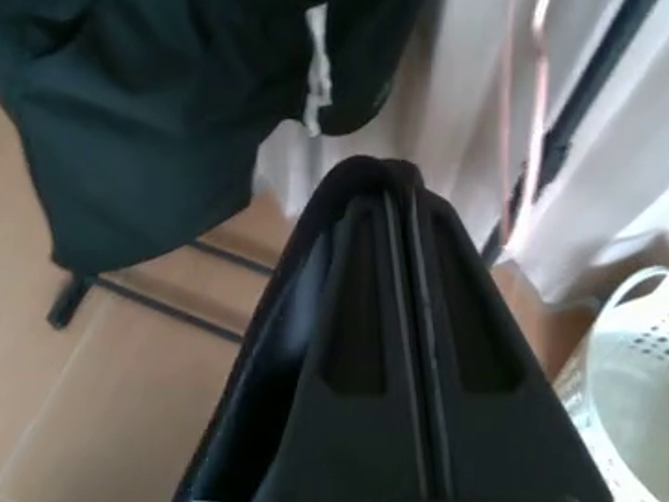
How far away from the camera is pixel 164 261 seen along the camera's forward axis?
1320 millimetres

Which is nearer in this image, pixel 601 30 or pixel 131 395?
pixel 601 30

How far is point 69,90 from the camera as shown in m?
0.377

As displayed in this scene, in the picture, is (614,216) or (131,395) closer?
(614,216)

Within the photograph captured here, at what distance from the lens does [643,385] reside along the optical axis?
1228mm

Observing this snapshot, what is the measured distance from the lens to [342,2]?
0.503m

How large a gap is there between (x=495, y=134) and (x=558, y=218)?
260 millimetres

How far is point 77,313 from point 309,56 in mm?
962

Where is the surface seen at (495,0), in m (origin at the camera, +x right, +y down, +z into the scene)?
(0.199, -0.310, 0.732)

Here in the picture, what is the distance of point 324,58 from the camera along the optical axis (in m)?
0.497

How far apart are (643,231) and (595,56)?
682 millimetres

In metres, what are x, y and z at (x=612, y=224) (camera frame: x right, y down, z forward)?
(0.462, -0.045, 0.990)

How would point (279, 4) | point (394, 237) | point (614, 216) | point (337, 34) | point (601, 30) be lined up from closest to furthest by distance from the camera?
point (394, 237)
point (279, 4)
point (337, 34)
point (601, 30)
point (614, 216)

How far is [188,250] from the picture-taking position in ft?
4.368

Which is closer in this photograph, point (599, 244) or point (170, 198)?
point (170, 198)

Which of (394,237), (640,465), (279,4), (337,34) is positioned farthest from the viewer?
(640,465)

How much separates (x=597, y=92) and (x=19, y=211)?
1277mm

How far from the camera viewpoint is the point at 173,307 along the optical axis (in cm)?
127.2

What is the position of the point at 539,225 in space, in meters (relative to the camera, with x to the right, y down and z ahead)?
(0.407, -0.050, 1.189)

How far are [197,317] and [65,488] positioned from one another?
389 millimetres

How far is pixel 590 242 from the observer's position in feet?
3.489

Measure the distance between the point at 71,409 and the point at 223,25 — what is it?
99.6 cm

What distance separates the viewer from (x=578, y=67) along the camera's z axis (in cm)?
70.9
